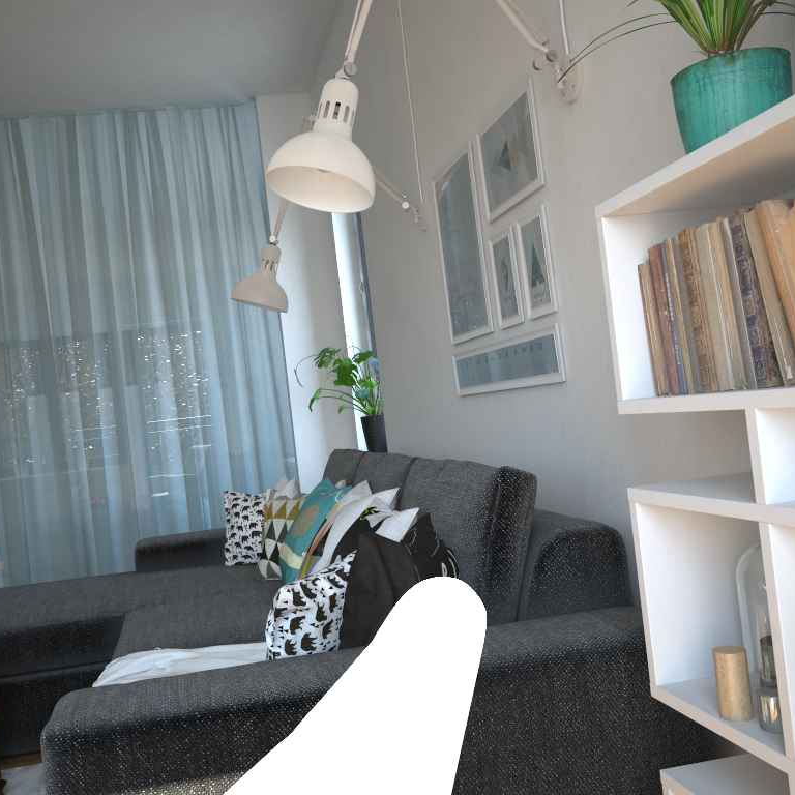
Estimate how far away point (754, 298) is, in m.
1.04
